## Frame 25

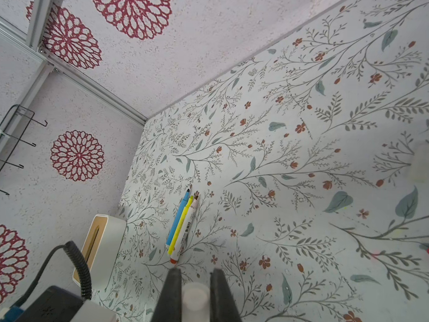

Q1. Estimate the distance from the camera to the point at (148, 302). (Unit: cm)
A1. 41cm

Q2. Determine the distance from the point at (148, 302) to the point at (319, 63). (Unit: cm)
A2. 54cm

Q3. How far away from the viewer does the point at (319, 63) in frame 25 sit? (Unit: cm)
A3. 38cm

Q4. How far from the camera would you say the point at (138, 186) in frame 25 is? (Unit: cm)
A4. 65cm

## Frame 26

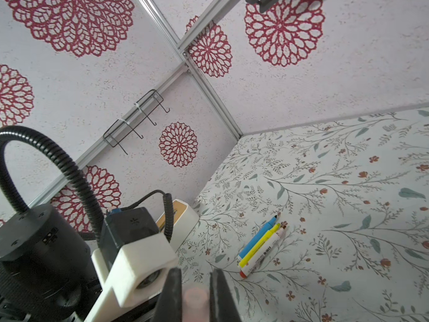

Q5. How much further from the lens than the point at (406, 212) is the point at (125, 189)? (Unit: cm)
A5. 37cm

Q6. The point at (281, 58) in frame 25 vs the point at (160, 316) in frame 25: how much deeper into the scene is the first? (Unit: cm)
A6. 38cm

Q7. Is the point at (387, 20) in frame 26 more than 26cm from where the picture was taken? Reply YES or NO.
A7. YES

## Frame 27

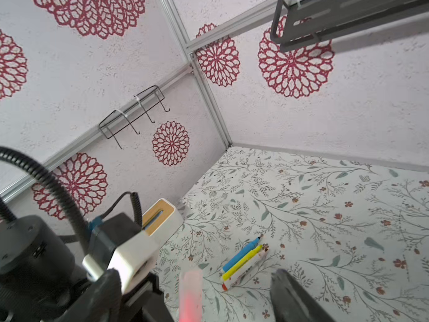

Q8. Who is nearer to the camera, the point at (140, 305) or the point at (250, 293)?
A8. The point at (140, 305)

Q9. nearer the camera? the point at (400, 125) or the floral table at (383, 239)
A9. The floral table at (383, 239)

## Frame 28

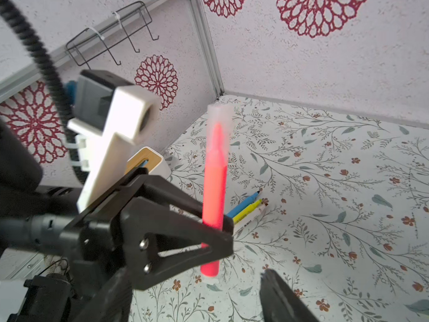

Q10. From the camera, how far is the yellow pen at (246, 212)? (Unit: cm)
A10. 46cm

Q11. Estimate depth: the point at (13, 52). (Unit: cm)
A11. 43cm

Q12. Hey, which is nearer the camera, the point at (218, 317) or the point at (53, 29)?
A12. The point at (218, 317)

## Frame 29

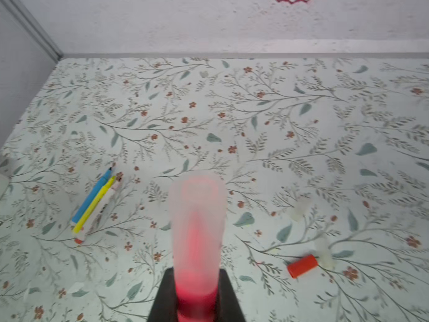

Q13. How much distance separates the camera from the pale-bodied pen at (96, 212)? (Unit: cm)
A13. 37cm

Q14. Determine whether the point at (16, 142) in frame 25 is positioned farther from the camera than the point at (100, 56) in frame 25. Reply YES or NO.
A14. NO

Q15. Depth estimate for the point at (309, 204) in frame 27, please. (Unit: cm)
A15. 55cm

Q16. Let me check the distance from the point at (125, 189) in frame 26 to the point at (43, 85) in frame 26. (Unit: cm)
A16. 39cm

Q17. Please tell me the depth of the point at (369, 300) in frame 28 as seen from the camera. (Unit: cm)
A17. 32cm

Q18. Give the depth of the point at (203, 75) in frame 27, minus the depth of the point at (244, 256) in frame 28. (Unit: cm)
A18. 44cm

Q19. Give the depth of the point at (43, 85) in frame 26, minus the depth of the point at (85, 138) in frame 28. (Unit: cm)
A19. 45cm

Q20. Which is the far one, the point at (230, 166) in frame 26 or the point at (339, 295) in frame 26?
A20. The point at (230, 166) in frame 26

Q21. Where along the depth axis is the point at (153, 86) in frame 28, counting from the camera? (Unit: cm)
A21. 69cm

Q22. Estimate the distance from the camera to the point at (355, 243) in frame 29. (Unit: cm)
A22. 31cm

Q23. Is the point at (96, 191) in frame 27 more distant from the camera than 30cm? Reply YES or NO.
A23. YES

